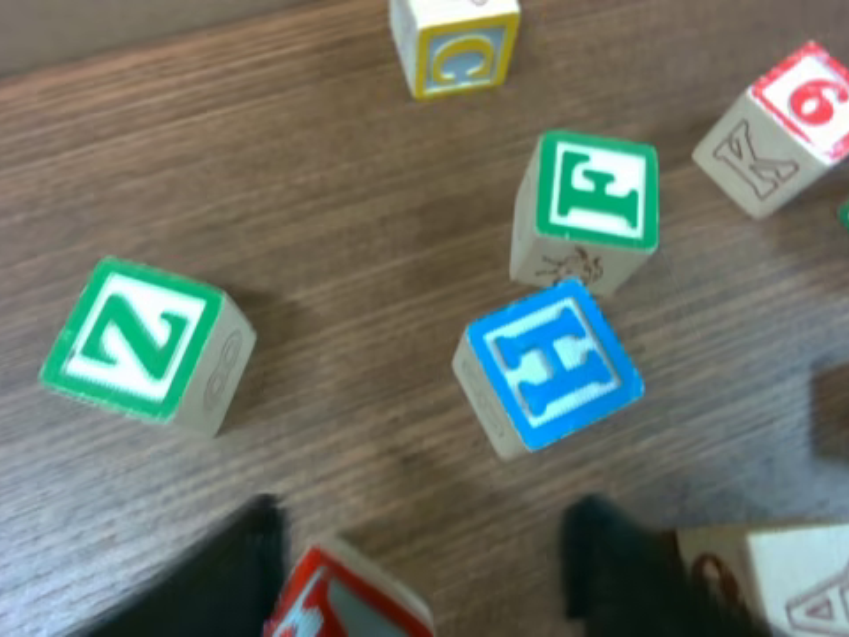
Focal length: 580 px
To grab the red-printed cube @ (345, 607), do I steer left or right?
left
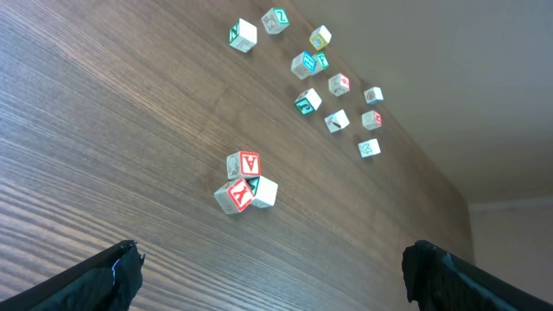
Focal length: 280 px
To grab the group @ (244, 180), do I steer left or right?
left
